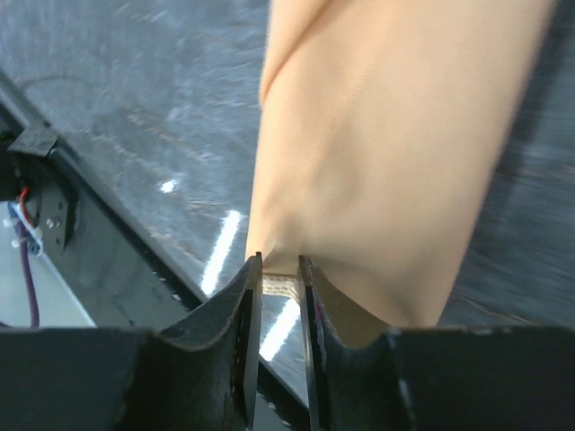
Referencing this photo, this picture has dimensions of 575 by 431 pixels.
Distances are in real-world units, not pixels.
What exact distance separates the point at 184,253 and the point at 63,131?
161mm

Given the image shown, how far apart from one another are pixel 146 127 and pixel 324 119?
0.13 meters

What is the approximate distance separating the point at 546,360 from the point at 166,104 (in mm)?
201

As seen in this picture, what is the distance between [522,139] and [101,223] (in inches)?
10.83

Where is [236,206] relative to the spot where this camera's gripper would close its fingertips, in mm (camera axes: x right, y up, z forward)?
(-23, 26, 30)

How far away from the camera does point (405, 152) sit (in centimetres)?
12.1

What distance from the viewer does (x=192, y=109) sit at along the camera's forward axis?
0.601ft

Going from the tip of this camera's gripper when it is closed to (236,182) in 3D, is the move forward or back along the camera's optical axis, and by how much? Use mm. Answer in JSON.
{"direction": "forward", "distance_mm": 26}

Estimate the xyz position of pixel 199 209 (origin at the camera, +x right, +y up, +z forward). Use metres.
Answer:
(-0.049, 0.004, 0.198)

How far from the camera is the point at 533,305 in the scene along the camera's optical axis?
0.11 meters

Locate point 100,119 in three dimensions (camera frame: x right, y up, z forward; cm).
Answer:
(-12.9, 6.7, 24.2)

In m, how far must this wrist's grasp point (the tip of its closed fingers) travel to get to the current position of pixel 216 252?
0.06

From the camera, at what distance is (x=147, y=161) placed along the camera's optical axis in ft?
0.71

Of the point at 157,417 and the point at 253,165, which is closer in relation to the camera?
the point at 157,417

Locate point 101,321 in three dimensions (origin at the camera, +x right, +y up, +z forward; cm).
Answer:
(-16.2, -9.3, 30.6)

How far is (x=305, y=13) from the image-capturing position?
0.409ft

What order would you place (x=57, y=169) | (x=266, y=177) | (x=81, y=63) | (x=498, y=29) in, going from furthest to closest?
1. (x=57, y=169)
2. (x=81, y=63)
3. (x=266, y=177)
4. (x=498, y=29)

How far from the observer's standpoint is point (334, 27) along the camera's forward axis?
12.3cm

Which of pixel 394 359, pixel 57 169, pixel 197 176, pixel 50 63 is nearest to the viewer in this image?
pixel 394 359

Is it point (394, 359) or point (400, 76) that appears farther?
point (400, 76)

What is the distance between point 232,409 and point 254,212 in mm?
83

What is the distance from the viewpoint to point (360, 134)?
12.7 centimetres

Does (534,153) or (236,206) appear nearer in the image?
(534,153)

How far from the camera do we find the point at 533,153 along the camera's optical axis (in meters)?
0.10

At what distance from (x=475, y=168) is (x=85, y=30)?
25.0 centimetres

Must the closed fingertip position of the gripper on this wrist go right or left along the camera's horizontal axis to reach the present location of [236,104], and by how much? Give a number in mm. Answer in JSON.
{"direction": "left", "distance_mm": 21}

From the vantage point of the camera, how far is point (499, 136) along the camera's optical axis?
105 millimetres
